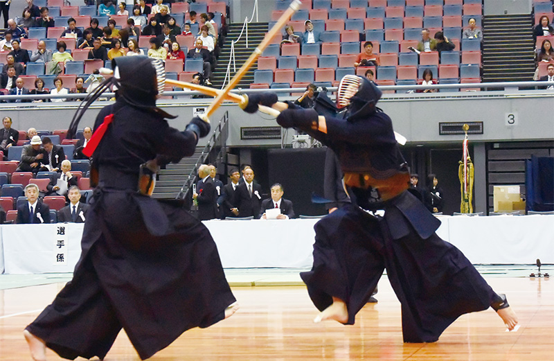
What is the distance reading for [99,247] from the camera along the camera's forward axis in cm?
488

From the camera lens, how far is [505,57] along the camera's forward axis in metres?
21.1

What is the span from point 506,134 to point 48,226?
11.2m

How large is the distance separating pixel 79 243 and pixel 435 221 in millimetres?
8815

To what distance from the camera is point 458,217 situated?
12562 mm

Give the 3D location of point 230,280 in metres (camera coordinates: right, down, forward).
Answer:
(-0.69, 1.48, 10.99)

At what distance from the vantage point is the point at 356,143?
215 inches

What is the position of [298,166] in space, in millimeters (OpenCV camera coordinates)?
(493, -313, 16859)

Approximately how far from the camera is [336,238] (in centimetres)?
553

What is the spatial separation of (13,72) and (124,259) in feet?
55.2

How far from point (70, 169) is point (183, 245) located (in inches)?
475

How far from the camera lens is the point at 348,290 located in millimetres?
5500

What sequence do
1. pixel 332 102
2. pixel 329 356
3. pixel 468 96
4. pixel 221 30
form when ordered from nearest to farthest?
pixel 329 356 < pixel 332 102 < pixel 468 96 < pixel 221 30

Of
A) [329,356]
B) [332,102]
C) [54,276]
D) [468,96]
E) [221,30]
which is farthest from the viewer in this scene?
[221,30]

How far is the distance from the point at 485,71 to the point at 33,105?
12200 mm

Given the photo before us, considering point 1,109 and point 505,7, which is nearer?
point 1,109

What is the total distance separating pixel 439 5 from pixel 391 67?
395 centimetres

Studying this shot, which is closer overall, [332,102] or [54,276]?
[332,102]

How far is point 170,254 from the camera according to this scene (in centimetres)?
497

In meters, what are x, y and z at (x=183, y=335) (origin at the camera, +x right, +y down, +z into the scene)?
(-0.81, 1.33, 6.42)

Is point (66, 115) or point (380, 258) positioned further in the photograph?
point (66, 115)

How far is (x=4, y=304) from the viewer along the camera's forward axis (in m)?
8.96

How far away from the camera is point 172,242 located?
496 cm
